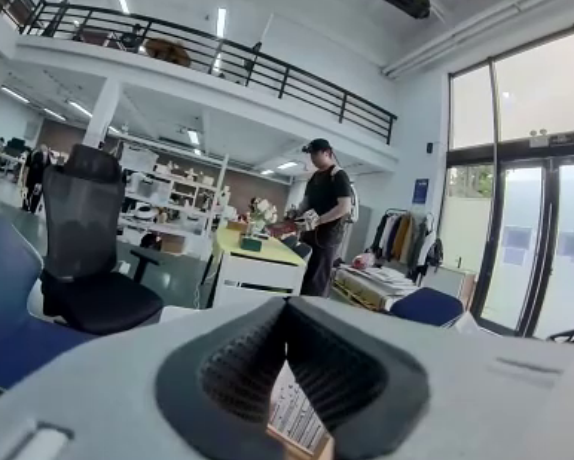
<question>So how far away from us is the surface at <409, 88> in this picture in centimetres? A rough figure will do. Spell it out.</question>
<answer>Four hundred five centimetres.</answer>
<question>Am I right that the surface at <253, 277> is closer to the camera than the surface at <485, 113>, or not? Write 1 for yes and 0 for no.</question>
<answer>1</answer>
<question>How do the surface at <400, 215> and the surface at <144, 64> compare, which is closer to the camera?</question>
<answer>The surface at <144, 64>.</answer>
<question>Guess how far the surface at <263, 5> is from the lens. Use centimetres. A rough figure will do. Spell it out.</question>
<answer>Three hundred four centimetres.</answer>
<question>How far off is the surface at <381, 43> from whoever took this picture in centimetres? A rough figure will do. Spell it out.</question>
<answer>Three hundred eighty-nine centimetres.</answer>
